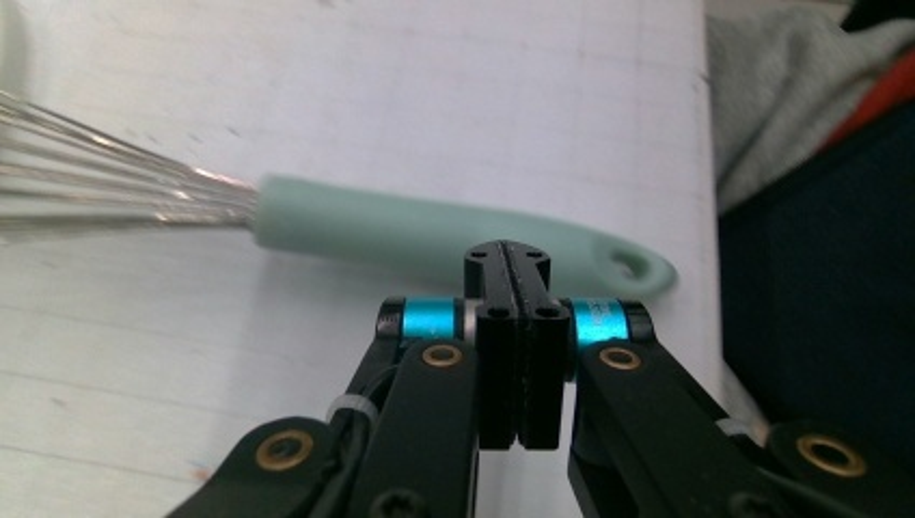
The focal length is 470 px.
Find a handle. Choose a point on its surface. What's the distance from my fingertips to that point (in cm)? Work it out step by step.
Where the fingertips would meet: at (497, 290), depth ≈ 11.4 cm
Handle: at (432, 232), depth ≈ 13.5 cm
Ahead = object depth - fingertip depth = 13.5 - 11.4 = 2.1 cm
Right of the fingertips ≈ -1.7 cm
Down from the fingertips ≈ -1.5 cm
Total distance = sqrt(ahead^2 + right^2 + down^2) = sqrt(2.1^2 + (-1.7)^2 + (-1.5)^2) = 3.1 cm
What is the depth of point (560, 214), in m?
0.165
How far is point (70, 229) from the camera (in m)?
0.160
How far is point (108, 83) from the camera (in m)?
0.184
